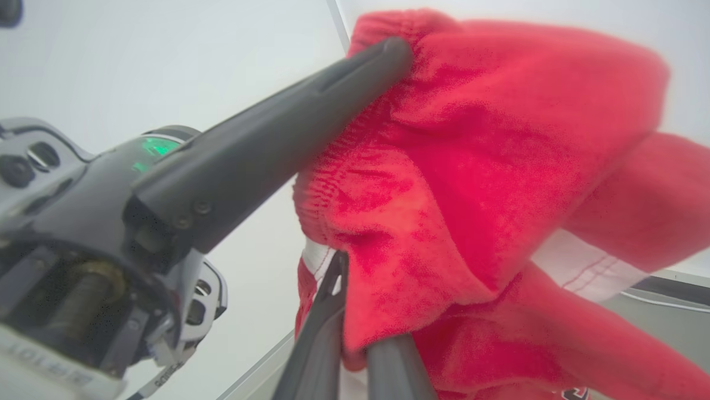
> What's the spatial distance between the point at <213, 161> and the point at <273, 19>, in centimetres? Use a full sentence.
Between the point at <213, 161> and the point at <273, 19>, the distance is 68.0 cm.
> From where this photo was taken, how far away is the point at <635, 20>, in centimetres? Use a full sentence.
The point at <635, 20> appears at a camera distance of 41.3 cm.
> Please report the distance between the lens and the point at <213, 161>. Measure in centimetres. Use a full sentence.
Looking through the camera, the point at <213, 161> is about 6.6 cm away.
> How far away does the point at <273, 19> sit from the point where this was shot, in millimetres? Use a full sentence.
The distance between the lens and the point at <273, 19> is 629 mm.
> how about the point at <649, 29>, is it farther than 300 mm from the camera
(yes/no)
yes
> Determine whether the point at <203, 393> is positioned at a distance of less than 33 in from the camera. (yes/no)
yes
